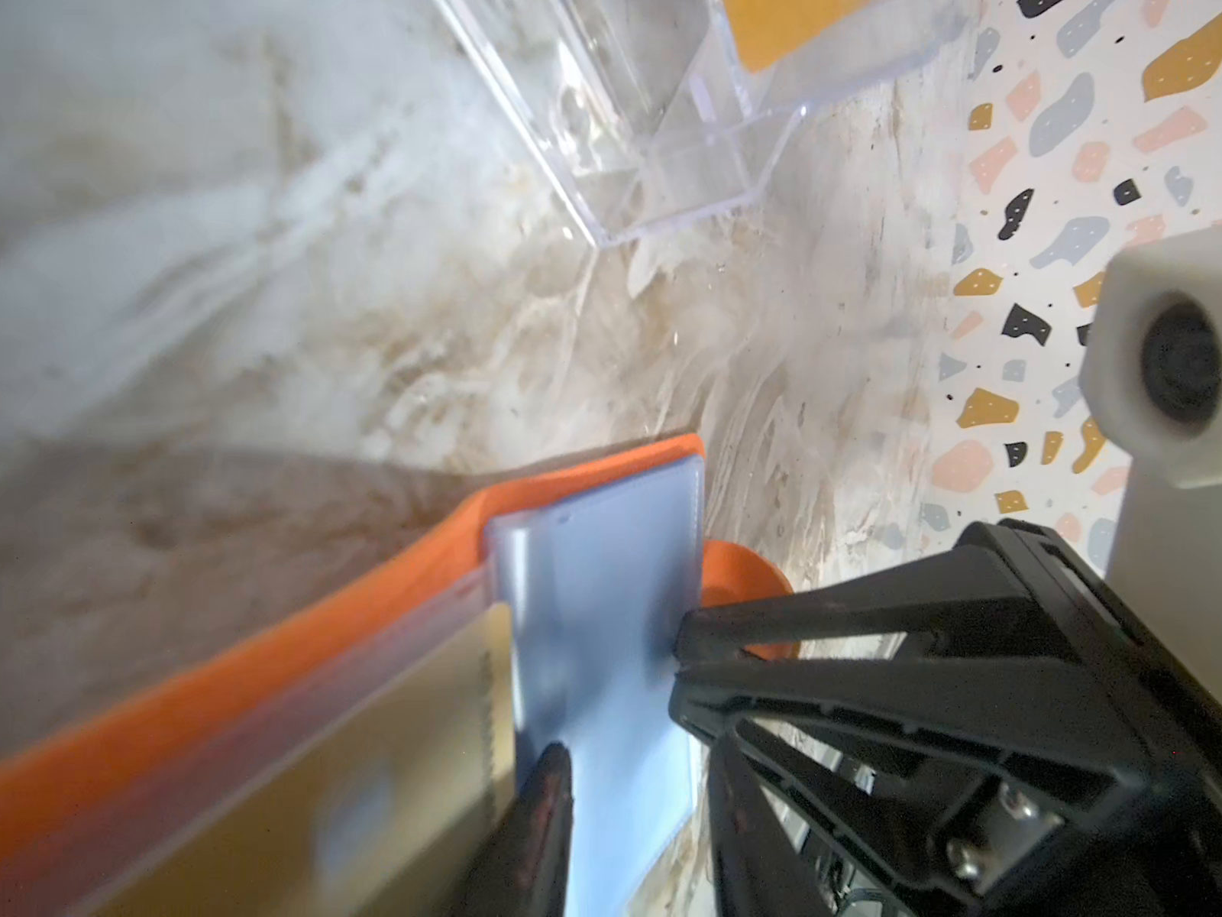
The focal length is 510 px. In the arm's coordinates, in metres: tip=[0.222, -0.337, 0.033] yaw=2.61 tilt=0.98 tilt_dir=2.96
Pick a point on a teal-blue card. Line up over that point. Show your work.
Teal-blue card: pixel (598, 594)
Spot straight below the gripper: (572, 746)
Gap right in the picture ≈ 0.008 m
Gap up in the picture ≈ 0.027 m
Picture right, in the arm's axes = (cos(yaw), sin(yaw)) = (cos(2.61), sin(2.61)) = (-0.862, 0.507)
Picture up, in the arm's axes = (-sin(yaw), cos(yaw)) = (-0.507, -0.862)
Move = gap right * picture right + gap up * picture up = 0.008 * (-0.862, 0.507) + 0.027 * (-0.507, -0.862) = (-0.021, -0.019) m
Target = tip + move = (0.222, -0.337) + (-0.021, -0.019) = (0.201, -0.356) m
Distance to move = sqrt((-0.021)^2 + (-0.019)^2) = 0.028 m
Lined up before moving (within 0.02 m)? 0.028 >= 0.02, so no
